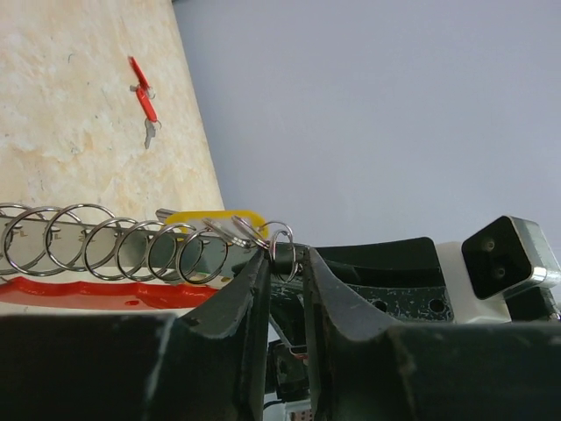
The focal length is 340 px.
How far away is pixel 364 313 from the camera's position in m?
0.078

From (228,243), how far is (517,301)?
0.166m

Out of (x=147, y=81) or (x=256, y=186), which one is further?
(x=256, y=186)

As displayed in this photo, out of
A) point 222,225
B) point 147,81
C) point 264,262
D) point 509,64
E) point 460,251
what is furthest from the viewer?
point 509,64

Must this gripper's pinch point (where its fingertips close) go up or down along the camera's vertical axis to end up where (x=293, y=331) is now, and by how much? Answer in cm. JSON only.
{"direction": "down", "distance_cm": 5.5}

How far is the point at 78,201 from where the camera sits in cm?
29.5

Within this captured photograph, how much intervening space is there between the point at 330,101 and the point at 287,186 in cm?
21.8

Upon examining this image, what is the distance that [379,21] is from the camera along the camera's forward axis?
0.762 meters

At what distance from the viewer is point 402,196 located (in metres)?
0.783

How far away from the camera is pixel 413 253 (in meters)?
0.208

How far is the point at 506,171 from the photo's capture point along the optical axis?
750mm

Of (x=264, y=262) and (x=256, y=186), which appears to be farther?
(x=256, y=186)

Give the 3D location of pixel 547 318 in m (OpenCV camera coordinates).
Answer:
(0.138, 0.057, 0.178)

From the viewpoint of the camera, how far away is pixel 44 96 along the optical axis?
11.17 inches

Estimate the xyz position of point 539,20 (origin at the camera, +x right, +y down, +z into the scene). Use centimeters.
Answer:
(53.5, -40.0, 71.3)

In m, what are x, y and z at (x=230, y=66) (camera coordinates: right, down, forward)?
(-0.129, -0.340, 0.802)

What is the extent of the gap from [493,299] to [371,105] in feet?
2.136

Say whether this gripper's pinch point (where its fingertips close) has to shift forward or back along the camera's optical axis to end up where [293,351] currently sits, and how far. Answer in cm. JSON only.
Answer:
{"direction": "forward", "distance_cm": 6.5}

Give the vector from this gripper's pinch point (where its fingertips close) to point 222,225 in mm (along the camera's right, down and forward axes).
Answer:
(-29, -13, 2)

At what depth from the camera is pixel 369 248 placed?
0.207 m

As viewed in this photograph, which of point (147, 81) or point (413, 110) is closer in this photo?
point (147, 81)

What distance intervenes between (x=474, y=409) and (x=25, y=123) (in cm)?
32.4

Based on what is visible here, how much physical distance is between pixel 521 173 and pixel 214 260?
822 millimetres

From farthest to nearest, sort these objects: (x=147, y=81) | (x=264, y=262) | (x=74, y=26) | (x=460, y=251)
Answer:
(x=147, y=81)
(x=74, y=26)
(x=460, y=251)
(x=264, y=262)

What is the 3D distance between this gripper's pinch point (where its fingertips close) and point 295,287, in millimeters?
36

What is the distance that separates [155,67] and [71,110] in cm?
27.4

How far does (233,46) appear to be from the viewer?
0.798m
